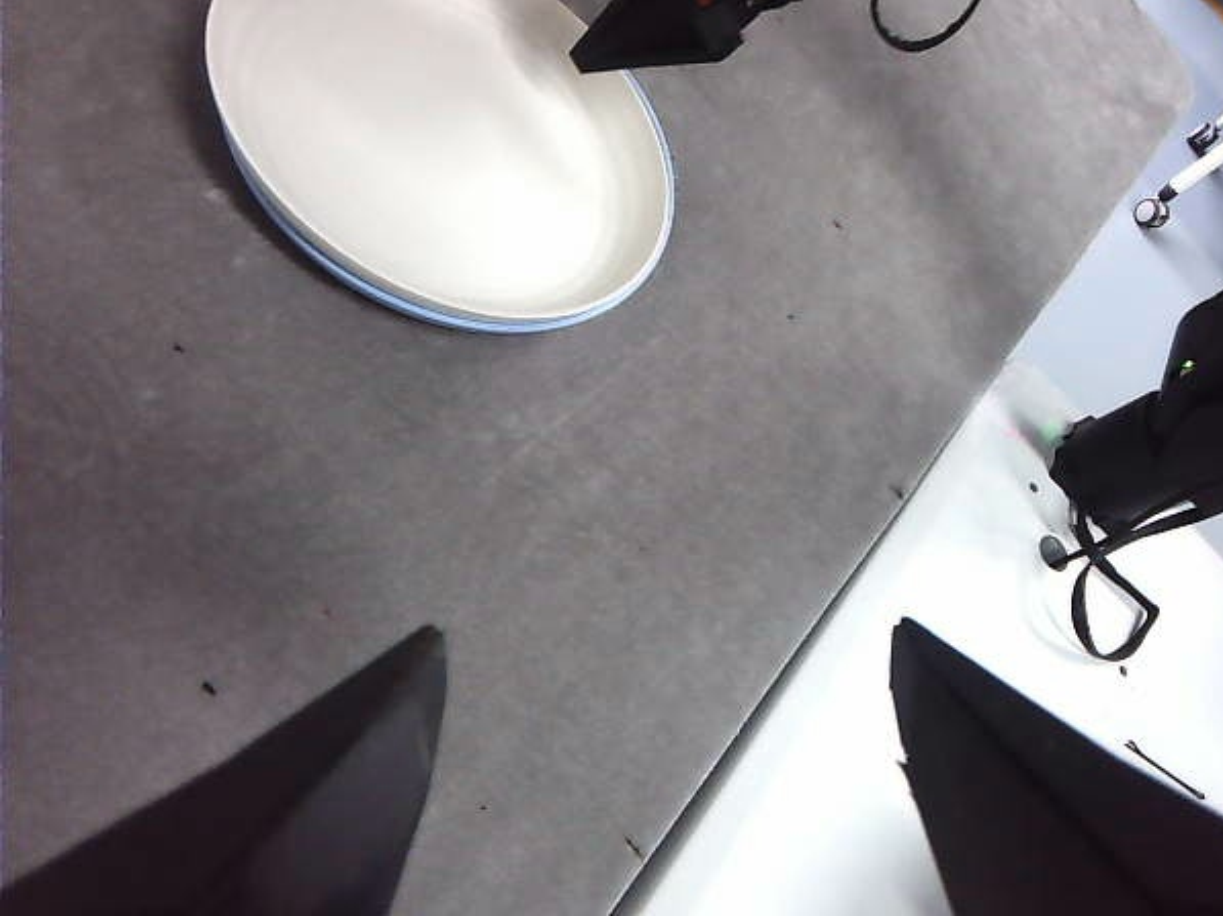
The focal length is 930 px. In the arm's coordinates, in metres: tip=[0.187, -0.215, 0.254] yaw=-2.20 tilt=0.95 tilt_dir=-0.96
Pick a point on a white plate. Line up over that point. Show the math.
White plate: pixel (416, 126)
Spot straight below the gripper: (389, 837)
Error right in the image ≈ -0.032 m (measured parallel to the ground, though from here the point appears right of the landing spot)
Error up in the image ≈ 0.289 m
Image right, in the arm's axes = (cos(yaw), sin(yaw)) = (cos(-2.20), sin(-2.20)) = (-0.589, -0.808)
Image up, in the arm's axes = (-sin(yaw), cos(yaw)) = (0.808, -0.589)
Move = error right × image right + error up × image up = -0.032 × (-0.589, -0.808) + 0.289 × (0.808, -0.589) = (0.252, -0.144) m
New position = tip + move = (0.187, -0.215) + (0.252, -0.144) = (0.439, -0.359) m
Length of the move = √(0.252² + (-0.144)²) = 0.290 m
Lined up to begin with (within 0.02 m)? 0.290 ≥ 0.02, so no
